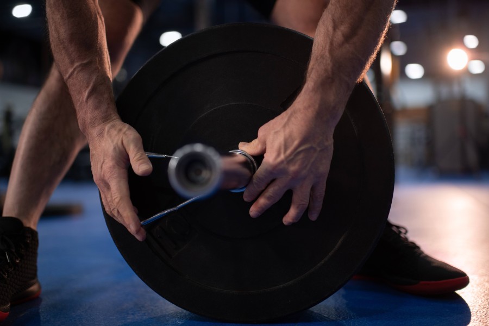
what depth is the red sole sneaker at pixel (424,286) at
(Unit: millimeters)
987 millimeters.
